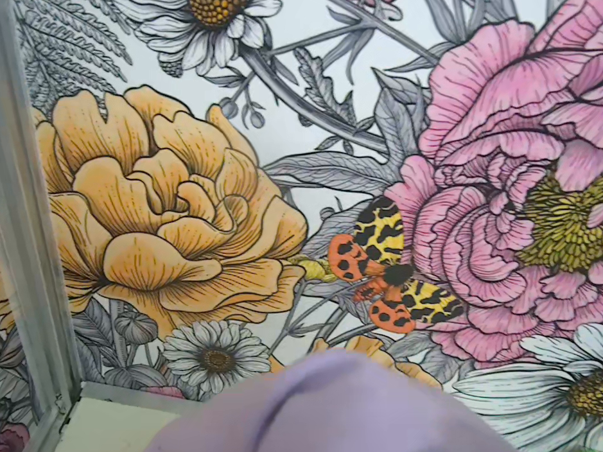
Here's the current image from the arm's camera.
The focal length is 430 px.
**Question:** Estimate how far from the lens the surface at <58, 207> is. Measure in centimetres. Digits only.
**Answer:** 40.8

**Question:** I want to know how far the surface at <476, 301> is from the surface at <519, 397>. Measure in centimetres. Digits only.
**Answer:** 15.0

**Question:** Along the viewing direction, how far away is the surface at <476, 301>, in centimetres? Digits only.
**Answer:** 43.9

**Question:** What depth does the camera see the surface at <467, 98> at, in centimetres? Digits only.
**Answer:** 34.7

